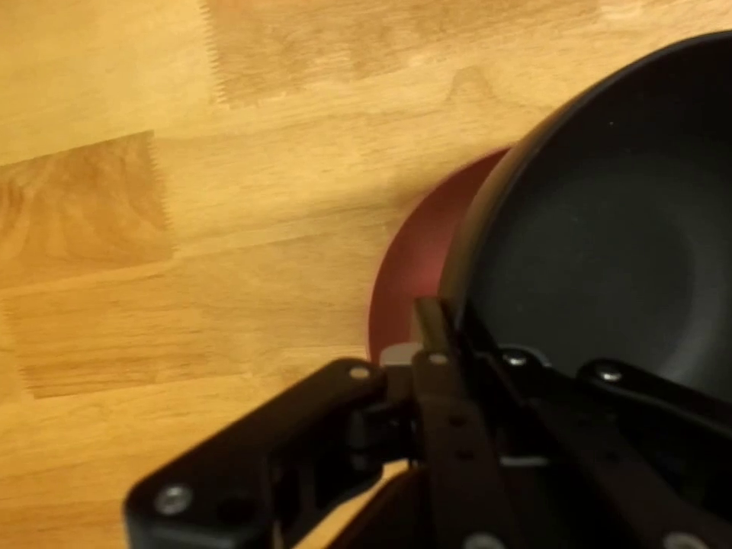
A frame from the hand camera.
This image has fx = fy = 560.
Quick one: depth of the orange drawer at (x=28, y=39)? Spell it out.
not in this picture
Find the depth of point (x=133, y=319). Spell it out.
thirty-five centimetres
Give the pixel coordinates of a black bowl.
(x=613, y=229)
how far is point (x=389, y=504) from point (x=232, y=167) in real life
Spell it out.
twenty-seven centimetres
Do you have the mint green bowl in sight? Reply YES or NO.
NO
